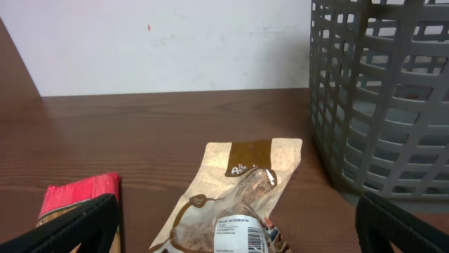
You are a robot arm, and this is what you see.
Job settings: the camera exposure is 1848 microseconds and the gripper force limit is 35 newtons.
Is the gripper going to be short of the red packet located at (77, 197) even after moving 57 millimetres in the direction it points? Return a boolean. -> True
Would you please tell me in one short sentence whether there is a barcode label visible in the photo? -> Yes, a barcode label is visible.
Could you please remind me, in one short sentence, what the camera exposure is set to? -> The camera exposure is set to 1848 microseconds.
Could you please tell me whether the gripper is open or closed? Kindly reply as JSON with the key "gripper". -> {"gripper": "open"}
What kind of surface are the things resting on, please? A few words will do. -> A dark brown wood-look surface.
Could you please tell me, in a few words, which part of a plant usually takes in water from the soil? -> The roots.
